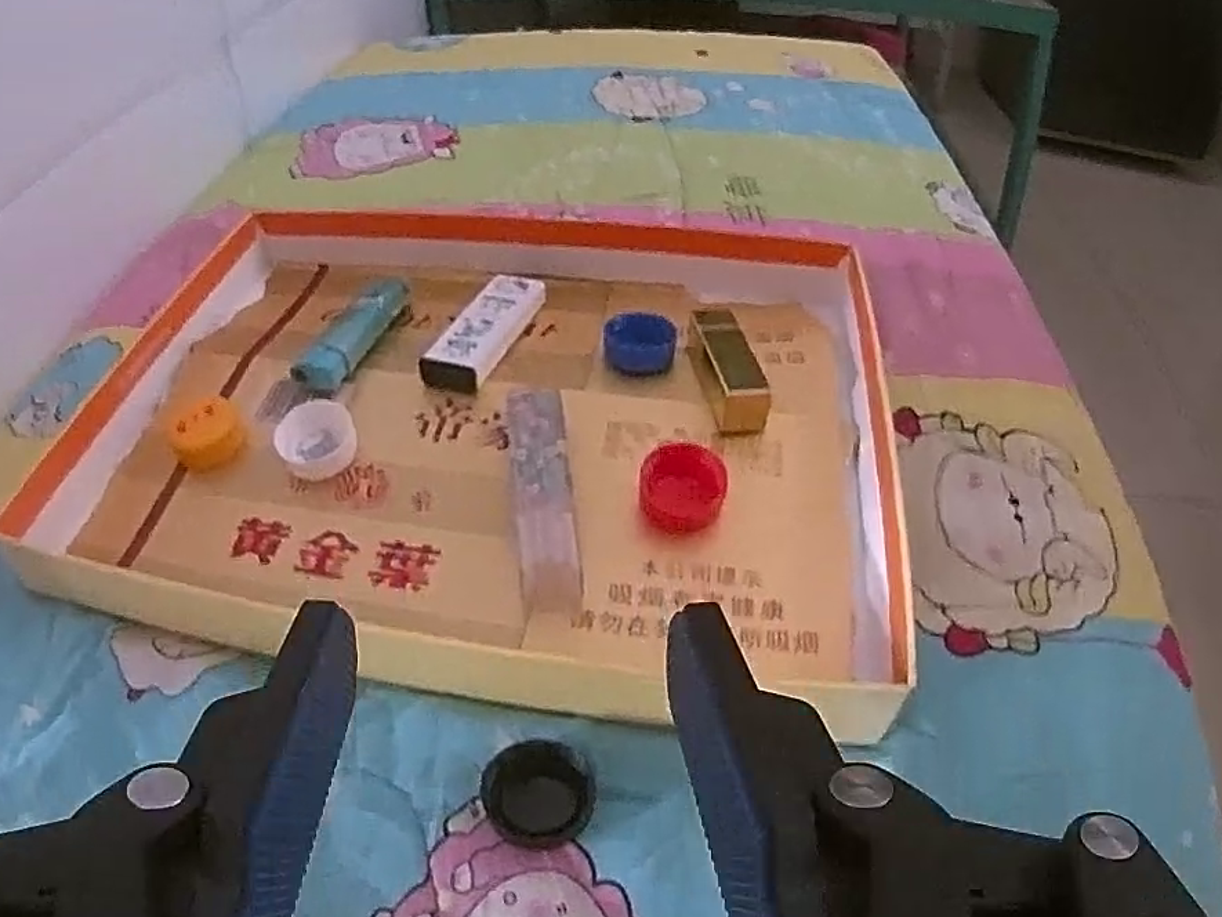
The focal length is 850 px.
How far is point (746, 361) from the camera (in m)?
0.319
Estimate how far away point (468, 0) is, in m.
1.035
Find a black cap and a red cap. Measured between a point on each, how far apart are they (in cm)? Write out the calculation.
Black cap: at (536, 786), depth ≈ 21.2 cm
Red cap: at (682, 481), depth ≈ 29.5 cm
Difference across the image ≈ 9.2 cm
Depth difference = 29.5 - 21.2 = 8.3 cm
Distance = √(difference across the image² + depth difference²) = √(9.2² + 8.3²) = 12.4 cm
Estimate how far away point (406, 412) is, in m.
0.334
